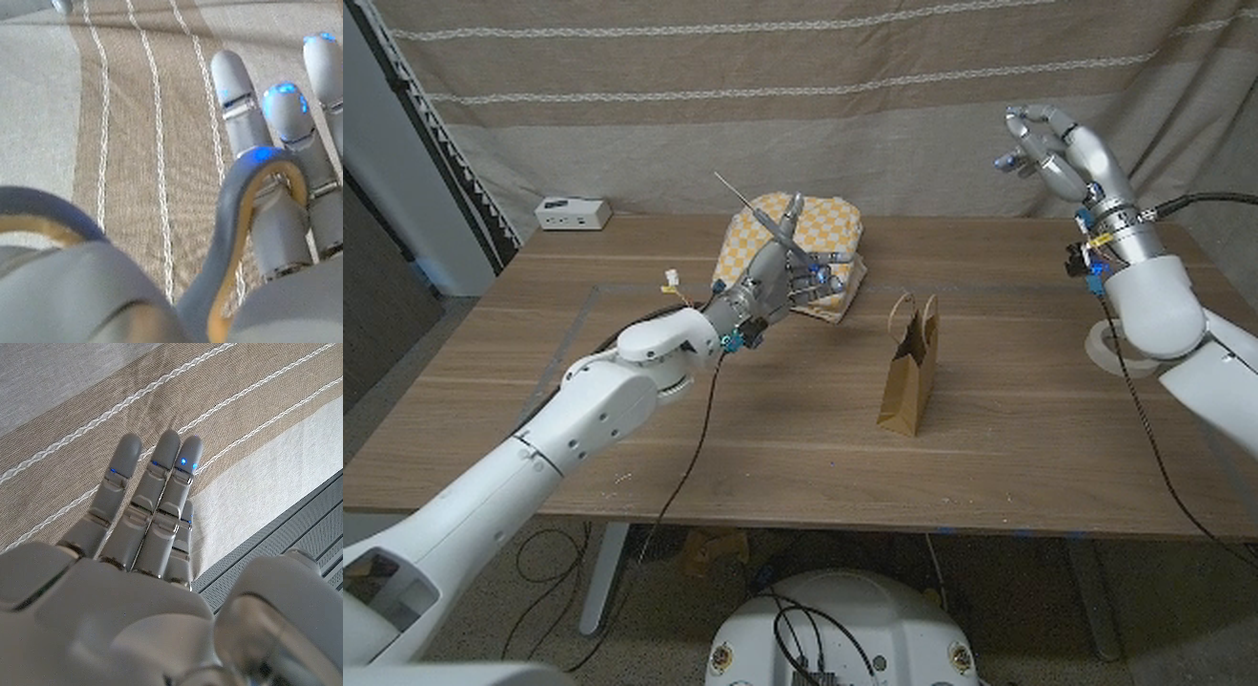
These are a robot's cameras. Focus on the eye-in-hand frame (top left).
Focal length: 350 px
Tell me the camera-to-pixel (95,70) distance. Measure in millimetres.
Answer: 888 millimeters.
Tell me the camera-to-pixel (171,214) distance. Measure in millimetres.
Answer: 645 millimeters.
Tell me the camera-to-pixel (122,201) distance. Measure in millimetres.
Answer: 690 millimeters.
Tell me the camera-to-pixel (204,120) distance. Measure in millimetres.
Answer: 715 millimeters.
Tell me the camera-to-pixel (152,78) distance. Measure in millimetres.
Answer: 817 millimeters.
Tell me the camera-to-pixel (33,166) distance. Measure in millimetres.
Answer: 797 millimeters.
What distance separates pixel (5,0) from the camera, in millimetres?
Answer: 1049 millimeters.
